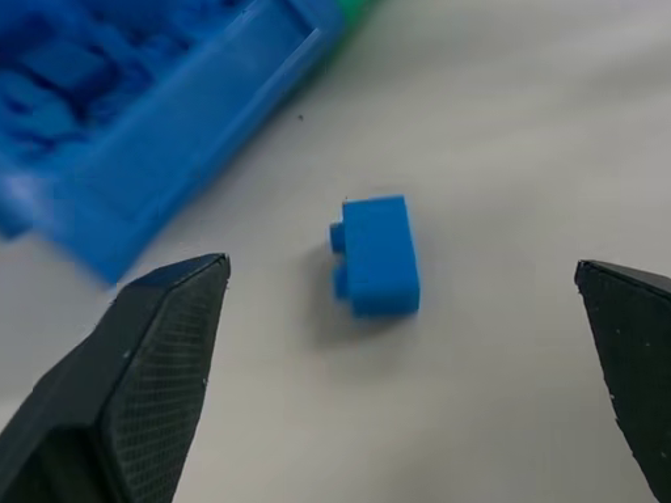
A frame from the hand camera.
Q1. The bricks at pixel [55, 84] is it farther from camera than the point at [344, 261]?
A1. Yes

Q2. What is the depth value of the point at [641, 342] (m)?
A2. 0.075 m

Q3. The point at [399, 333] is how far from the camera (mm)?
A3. 151 mm

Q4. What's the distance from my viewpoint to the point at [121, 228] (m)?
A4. 0.166 m

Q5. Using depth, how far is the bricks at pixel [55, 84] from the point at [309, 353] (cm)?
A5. 16.6 cm

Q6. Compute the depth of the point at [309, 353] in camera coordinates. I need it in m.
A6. 0.152 m

